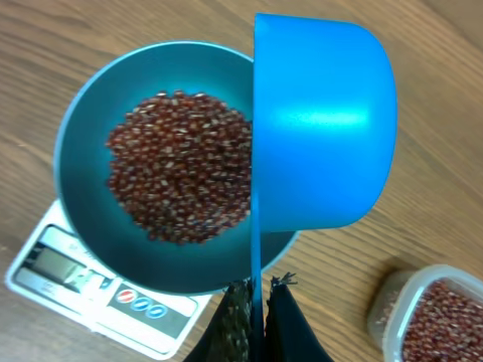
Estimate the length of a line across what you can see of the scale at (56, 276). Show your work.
Physical size ≈ 15.3 cm
Opposite edges: (27, 240), (184, 338)
Size in the image = √((184 - 27)² + (338 - 240)²) = 185 px
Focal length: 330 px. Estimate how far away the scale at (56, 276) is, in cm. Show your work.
Depth = focal length · physical size / size in the image = 330 · 15.3 / 185 = 27.3 cm
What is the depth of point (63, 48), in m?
0.286
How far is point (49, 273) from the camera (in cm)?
26.3
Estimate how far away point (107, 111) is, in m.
0.228
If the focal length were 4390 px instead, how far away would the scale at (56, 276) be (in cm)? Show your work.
Depth = focal length · physical size / size in the image = 4390 · 15.3 / 185 = 363.1 cm
